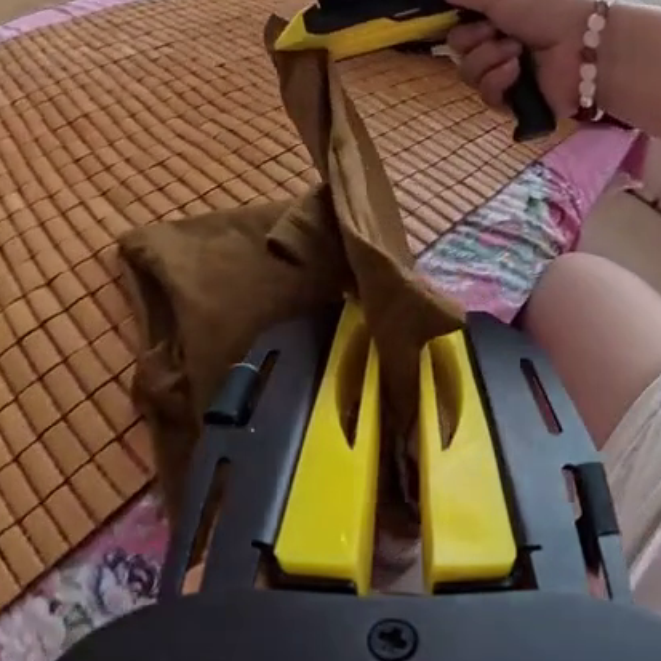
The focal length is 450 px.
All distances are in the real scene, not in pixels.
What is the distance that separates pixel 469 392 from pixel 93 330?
350 millimetres

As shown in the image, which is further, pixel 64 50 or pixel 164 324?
pixel 64 50

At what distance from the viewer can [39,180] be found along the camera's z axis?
457mm

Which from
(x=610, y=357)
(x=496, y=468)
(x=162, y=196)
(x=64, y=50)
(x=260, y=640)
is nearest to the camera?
(x=260, y=640)

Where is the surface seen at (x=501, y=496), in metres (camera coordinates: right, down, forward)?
(0.028, 0.028, 0.069)

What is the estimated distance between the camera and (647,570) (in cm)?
19.6

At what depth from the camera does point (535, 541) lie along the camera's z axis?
61mm

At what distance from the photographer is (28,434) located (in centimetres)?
30.1

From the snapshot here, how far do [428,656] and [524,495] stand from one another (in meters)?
0.032

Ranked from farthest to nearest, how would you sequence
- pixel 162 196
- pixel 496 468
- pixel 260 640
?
1. pixel 162 196
2. pixel 496 468
3. pixel 260 640

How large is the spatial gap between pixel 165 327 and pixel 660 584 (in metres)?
0.370

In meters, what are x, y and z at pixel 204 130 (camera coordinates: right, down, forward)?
(-0.167, -0.248, 0.532)

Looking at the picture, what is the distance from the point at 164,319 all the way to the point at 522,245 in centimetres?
39.0

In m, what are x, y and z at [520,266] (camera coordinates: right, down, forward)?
(0.215, -0.071, 0.477)

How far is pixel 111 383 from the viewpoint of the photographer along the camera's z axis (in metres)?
0.333

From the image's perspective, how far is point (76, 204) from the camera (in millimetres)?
440

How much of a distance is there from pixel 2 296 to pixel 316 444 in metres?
0.411

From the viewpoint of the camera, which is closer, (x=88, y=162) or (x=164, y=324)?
(x=164, y=324)

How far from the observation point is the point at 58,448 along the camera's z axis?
0.981 feet

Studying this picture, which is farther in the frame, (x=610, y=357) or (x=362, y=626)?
(x=610, y=357)

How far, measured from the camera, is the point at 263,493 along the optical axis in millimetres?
74

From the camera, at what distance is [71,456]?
29.8 centimetres
